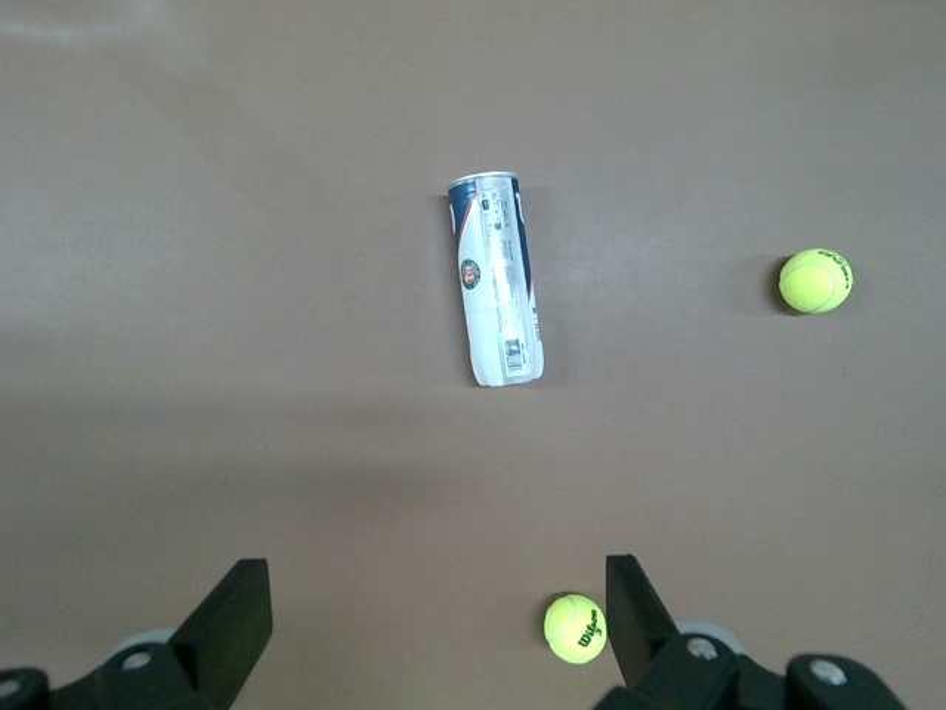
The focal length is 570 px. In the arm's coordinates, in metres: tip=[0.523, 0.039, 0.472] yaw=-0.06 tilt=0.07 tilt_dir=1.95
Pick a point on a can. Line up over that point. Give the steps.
Can: pixel (494, 269)
Where the gripper would land: (474, 386)
Gap right in the image ~ 0.022 m
Gap up in the image ~ 0.123 m
Image right, in the arm's axes = (cos(yaw), sin(yaw)) = (cos(-0.06), sin(-0.06)) = (0.998, -0.060)
Image up, in the arm's axes = (-sin(yaw), cos(yaw)) = (0.060, 0.998)
Move = gap right * image right + gap up * image up = 0.022 * (0.998, -0.060) + 0.123 * (0.060, 0.998) = (0.029, 0.121) m
New position = tip + move = (0.523, 0.039) + (0.029, 0.121) = (0.552, 0.160) m
Distance to move = sqrt(0.029**2 + 0.121**2) = 0.124 m
Lined up before moving (within 0.02 m)? 0.124 >= 0.02, so no
